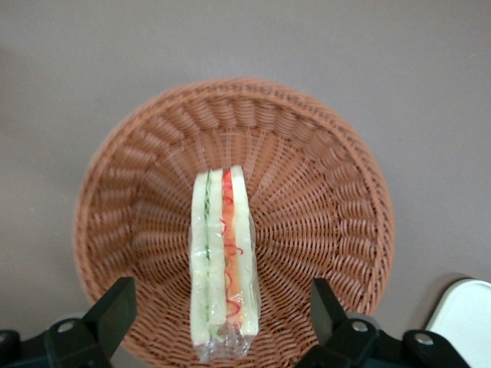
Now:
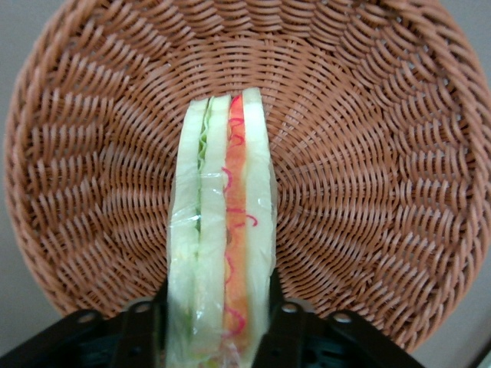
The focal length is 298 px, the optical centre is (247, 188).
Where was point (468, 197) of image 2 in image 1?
[375, 230]
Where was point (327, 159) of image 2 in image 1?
[289, 208]
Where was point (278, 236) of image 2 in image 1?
[258, 261]
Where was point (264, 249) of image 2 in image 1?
[248, 267]
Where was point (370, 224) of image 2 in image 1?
[322, 251]
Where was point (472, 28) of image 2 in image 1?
[376, 122]
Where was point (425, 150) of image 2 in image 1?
[351, 200]
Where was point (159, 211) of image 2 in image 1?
[174, 246]
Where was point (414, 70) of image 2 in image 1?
[336, 154]
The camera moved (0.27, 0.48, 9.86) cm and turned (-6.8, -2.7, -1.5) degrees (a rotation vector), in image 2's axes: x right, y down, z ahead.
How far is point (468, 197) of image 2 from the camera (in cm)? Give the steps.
In image 1: (375, 230)
Lens distortion: small
Without the rotation = (375, 230) rotated by (6.8, 2.7, 1.5) degrees = (390, 198)
Parallax in x = 390 − 468 = -78 px
Pixels from centre = 390 − 247 = 143 px
Depth = (focal length × move right − pixels from centre × move ahead) ÷ parallax = (298 × 0.27 − 143 × 9.86) ÷ (-78) = (80.46 − 1409.98) ÷ (-78) = -1329.52 ÷ (-78) = 17.0 cm
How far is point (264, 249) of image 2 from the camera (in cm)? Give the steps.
In image 1: (248, 267)
Lens distortion: small
Without the rotation = (248, 267) rotated by (6.8, 2.7, 1.5) degrees = (260, 230)
Parallax in y = 230 − 249 = -19 px
Pixels from centre = 230 − 188 = 42 px
Depth = (focal length × move down − pixels from centre × move ahead) ÷ parallax = (298 × 0.48 − 42 × 9.86) ÷ (-19) = (143.04 − 414.12) ÷ (-19) = -271.08 ÷ (-19) = 14.3 cm
